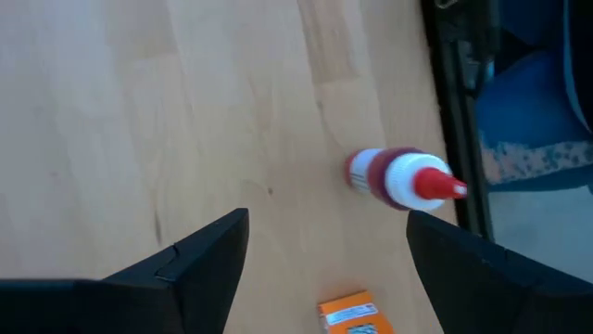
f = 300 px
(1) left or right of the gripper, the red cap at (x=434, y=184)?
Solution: Right
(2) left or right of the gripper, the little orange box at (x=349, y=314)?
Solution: Right
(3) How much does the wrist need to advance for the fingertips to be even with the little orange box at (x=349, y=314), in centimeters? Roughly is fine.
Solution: Approx. 7 cm
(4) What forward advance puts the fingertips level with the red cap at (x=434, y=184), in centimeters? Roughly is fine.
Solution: Approx. 2 cm
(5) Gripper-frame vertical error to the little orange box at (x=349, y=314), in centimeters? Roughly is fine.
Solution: 11 cm down
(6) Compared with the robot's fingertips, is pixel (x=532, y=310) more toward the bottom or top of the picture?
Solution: Bottom
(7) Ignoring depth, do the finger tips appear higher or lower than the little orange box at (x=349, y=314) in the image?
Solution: Higher
